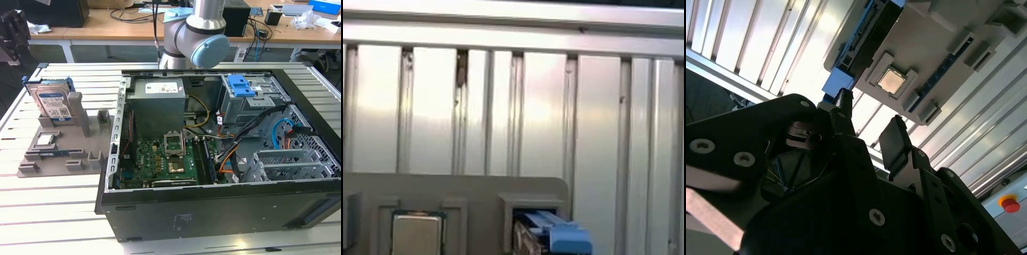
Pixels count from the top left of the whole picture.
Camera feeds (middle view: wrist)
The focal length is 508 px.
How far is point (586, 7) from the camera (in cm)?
36.9
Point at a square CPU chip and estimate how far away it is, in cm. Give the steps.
Pixel: (417, 237)
Edges: (392, 237), (441, 237)
Span in pixels = 441 - 392 = 49 px
Physical span ≈ 3.4 cm
Distance = focal length × physical span / span in pixels = 508 × 3.4 / 49 = 35.2 cm
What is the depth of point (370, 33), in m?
0.365
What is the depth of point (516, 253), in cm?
30.3
